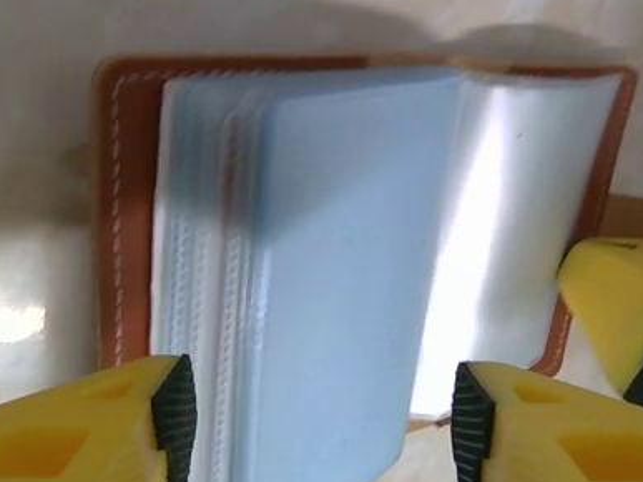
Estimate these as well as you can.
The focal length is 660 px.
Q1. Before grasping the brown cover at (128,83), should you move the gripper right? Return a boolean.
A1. False

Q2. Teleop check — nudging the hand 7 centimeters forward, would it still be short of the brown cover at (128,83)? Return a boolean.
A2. False

